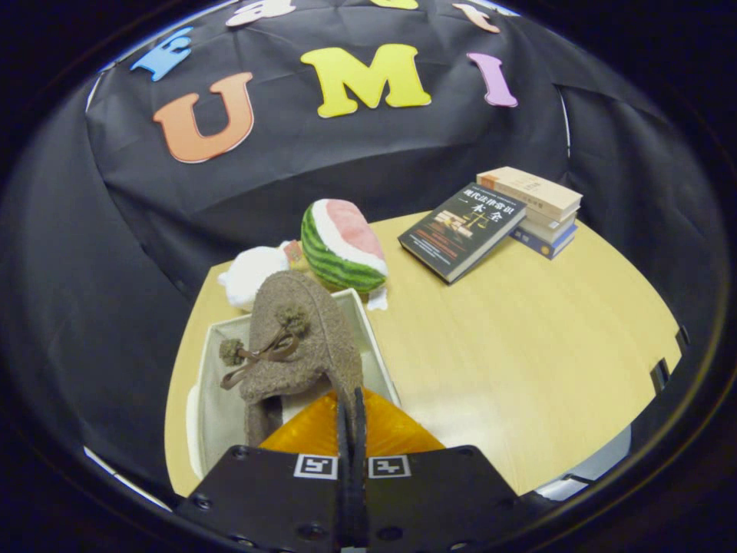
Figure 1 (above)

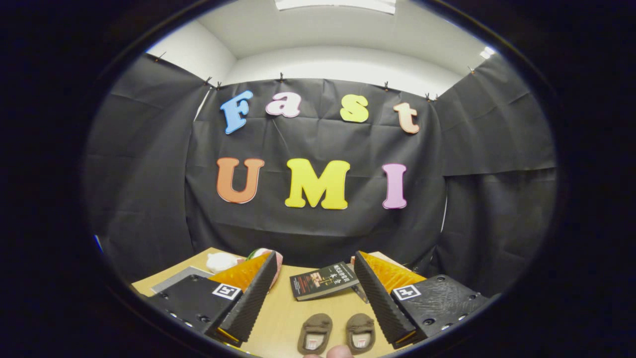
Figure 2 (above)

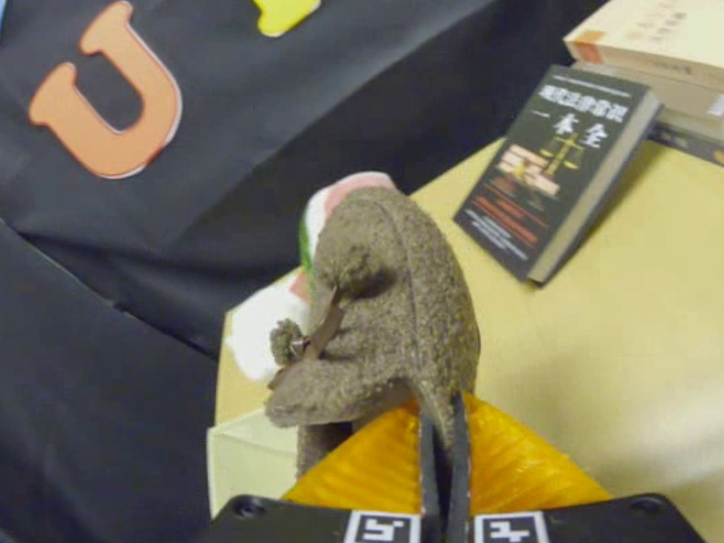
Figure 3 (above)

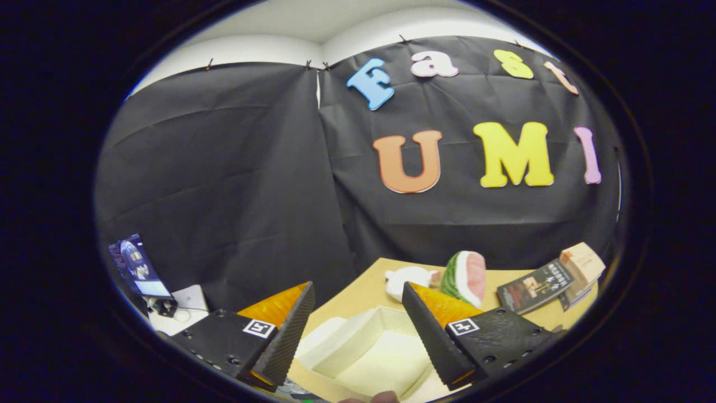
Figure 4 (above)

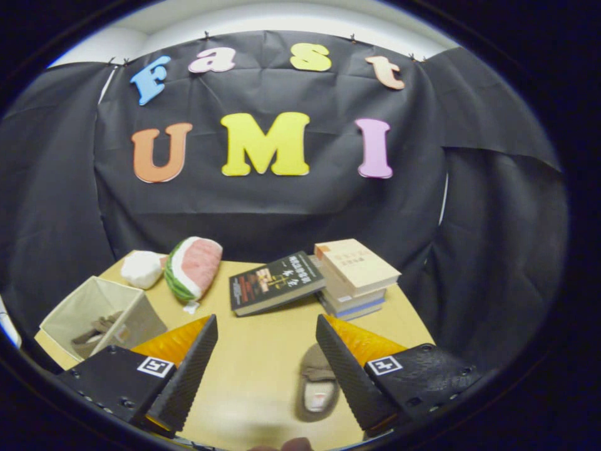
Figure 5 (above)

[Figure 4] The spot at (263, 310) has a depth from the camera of 8.1 centimeters.
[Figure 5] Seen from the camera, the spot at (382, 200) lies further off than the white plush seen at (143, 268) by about 37.8 centimeters.
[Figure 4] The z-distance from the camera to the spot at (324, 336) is 38.6 centimeters.
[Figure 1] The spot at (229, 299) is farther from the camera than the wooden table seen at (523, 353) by 11.4 centimeters.
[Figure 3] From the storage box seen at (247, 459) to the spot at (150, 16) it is 77.4 centimeters.
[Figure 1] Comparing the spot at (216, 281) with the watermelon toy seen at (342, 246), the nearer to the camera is the watermelon toy seen at (342, 246).
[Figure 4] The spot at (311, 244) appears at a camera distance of 89.2 centimeters.
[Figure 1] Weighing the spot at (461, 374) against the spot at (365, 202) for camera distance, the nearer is the spot at (461, 374).
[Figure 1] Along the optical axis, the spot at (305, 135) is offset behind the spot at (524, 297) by 16.5 centimeters.
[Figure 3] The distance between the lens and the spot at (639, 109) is 35.6 centimeters.
